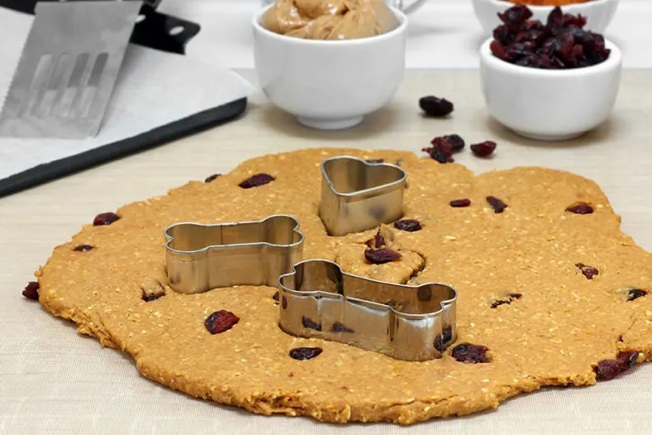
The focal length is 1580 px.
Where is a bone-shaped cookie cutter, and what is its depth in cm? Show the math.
Pixel: (368, 310)
Opposite edges: (279, 293), (454, 329)
Size in the image = √((454 − 279)² + (329 − 293)²) = 179 px
True size ≈ 8.5 cm
Depth = focal length × true size / size in the image = 1580 × 8.5 / 179 = 75.0 cm
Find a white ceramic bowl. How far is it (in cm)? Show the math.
Pixel: (329, 74)
Opposite edges: (258, 75), (403, 74)
Size in the image = √((403 − 258)² + (75 − 74)²) = 145 px
True size ≈ 8.8 cm
Depth = focal length × true size / size in the image = 1580 × 8.8 / 145 = 95.9 cm
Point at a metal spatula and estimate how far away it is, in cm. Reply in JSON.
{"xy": [86, 49], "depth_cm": 98.0}
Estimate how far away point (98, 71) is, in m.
0.98
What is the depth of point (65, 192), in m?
0.90
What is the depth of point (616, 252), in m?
0.82
